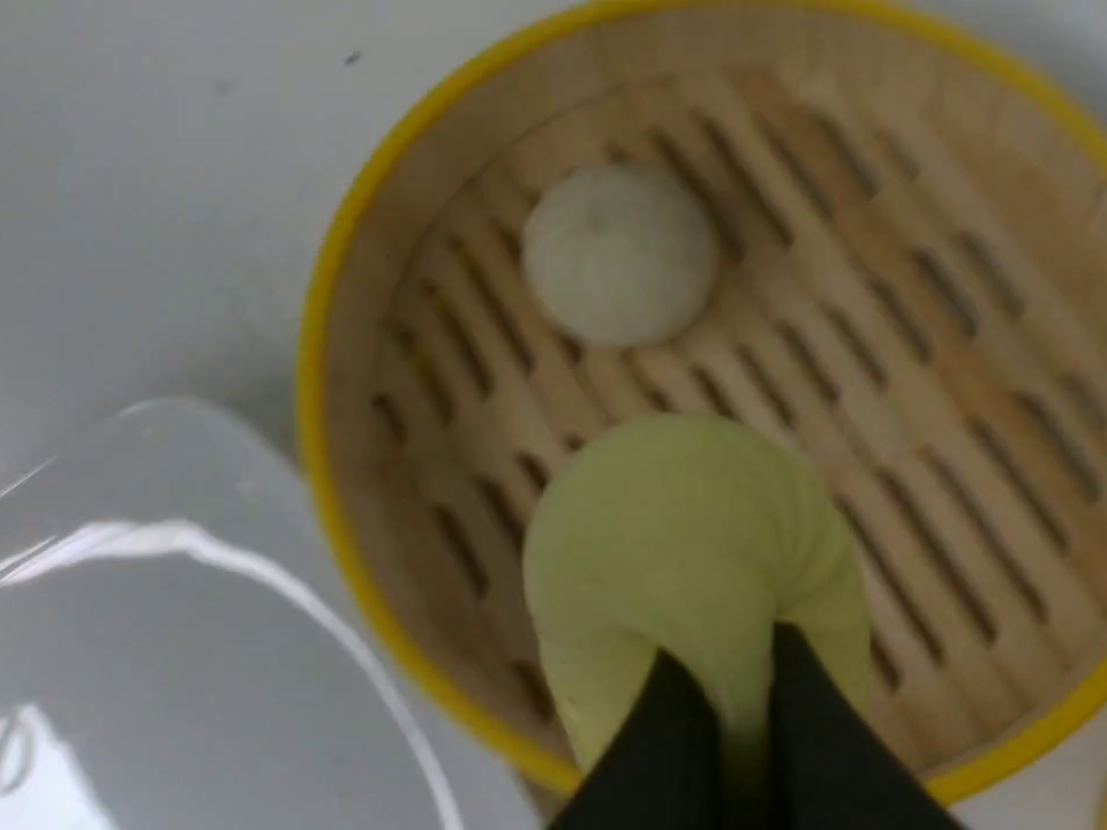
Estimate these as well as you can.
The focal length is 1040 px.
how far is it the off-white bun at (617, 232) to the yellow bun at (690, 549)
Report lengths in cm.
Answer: Straight line: 18.1 centimeters.
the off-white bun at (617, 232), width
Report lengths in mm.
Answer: Around 53 millimeters across.
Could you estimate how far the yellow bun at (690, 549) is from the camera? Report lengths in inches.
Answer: Looks like 4.0 inches.
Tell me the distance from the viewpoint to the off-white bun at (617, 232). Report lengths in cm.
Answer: 27.1 centimeters, roughly.
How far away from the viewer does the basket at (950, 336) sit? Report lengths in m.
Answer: Close to 0.287 meters.
